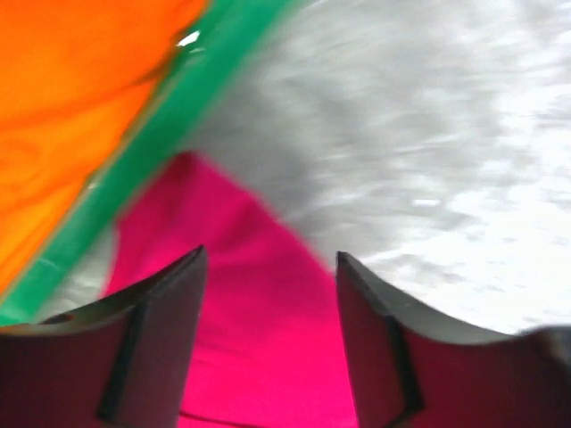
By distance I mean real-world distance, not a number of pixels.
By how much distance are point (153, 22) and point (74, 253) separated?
10.8 cm

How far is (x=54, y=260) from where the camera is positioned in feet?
0.530

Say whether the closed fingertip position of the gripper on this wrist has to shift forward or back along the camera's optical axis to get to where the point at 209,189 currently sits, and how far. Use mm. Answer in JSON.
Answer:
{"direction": "forward", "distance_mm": 20}

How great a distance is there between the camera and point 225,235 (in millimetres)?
179

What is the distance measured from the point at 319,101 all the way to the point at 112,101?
0.301 ft

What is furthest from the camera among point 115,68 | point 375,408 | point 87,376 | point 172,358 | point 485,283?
point 485,283

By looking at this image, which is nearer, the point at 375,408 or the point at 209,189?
the point at 375,408

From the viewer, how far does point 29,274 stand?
161 millimetres

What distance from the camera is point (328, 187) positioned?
0.188 metres

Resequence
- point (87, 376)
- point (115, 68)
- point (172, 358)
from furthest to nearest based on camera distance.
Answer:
point (115, 68) > point (172, 358) > point (87, 376)

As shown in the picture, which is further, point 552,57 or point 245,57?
point 552,57

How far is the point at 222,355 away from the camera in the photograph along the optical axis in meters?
0.209

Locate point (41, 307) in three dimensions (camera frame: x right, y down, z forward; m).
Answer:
(-0.121, 0.045, 0.172)

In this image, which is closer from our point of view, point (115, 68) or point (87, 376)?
point (87, 376)

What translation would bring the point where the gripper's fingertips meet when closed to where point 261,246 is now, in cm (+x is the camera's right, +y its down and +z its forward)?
(-0.6, -0.1, 4.0)

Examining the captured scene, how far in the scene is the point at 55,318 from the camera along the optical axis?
0.245 ft

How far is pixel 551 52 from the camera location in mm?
190

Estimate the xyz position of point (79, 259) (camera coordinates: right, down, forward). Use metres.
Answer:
(-0.099, 0.021, 0.168)

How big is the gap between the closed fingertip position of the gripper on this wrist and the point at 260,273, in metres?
0.049

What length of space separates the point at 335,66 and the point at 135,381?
0.492 feet

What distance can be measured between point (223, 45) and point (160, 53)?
26 mm

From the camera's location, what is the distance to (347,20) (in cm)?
15.8

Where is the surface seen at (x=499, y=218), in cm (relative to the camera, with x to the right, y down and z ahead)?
(14.1, 0.1, 22.7)

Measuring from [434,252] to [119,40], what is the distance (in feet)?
0.674

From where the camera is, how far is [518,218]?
0.232 meters

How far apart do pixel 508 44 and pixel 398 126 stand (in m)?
0.072

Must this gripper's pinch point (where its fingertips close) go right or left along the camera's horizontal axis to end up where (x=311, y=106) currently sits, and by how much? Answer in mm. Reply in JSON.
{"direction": "right", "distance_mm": 19}
